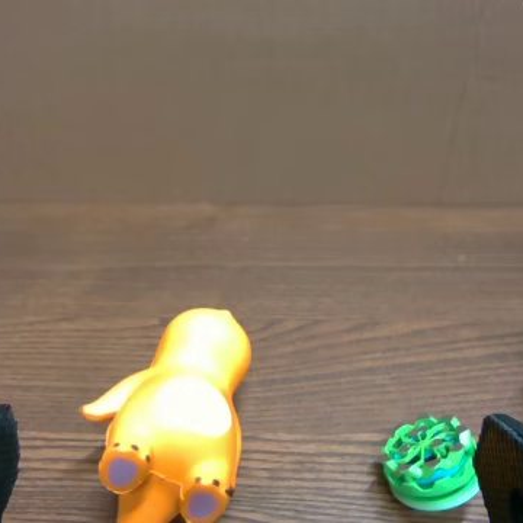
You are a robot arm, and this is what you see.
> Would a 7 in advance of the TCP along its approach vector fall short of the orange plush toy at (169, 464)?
No.
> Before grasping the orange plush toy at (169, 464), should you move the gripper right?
No.
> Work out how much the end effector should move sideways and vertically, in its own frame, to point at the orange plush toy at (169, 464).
1.4 in to the left, 3.9 in down.
